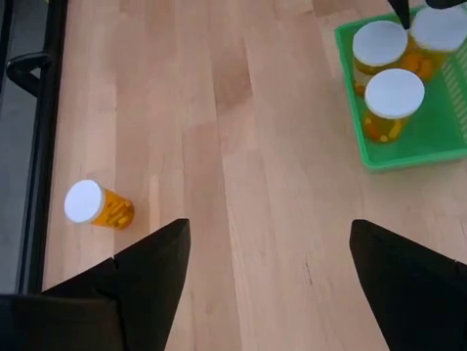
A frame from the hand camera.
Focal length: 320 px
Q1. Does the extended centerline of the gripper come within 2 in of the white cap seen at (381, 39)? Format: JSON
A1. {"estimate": false}

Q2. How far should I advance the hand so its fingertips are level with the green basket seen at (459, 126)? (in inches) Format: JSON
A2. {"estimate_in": 8.2}

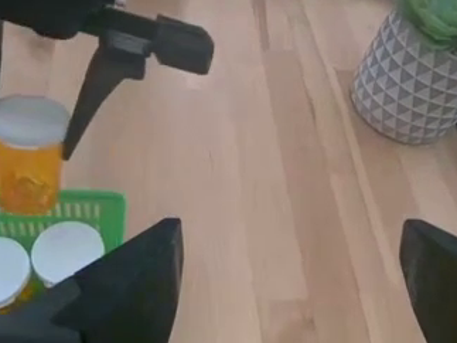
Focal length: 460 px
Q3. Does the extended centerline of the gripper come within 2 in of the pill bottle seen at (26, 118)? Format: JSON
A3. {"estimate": false}

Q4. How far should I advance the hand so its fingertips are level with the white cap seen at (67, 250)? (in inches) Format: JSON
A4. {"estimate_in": 6.6}

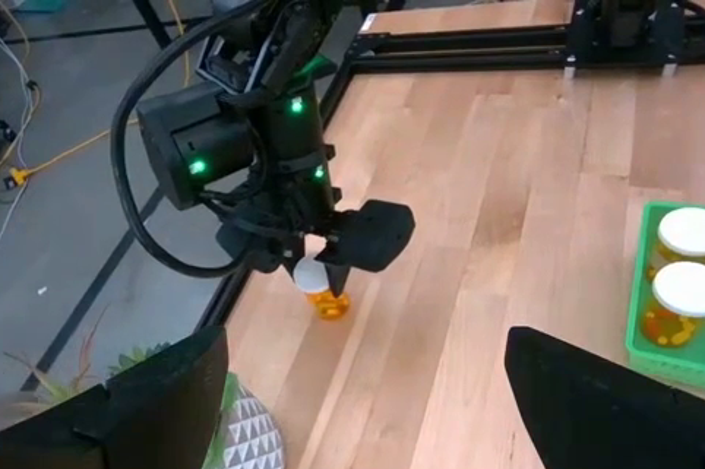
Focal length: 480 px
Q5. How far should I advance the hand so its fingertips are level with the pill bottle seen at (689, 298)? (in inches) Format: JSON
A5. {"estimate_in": 8.8}

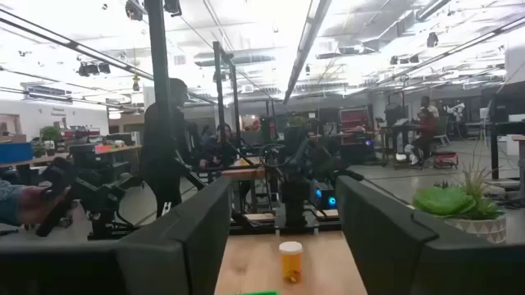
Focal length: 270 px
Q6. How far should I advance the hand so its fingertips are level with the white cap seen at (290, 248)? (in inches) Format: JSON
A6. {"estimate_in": 12.5}

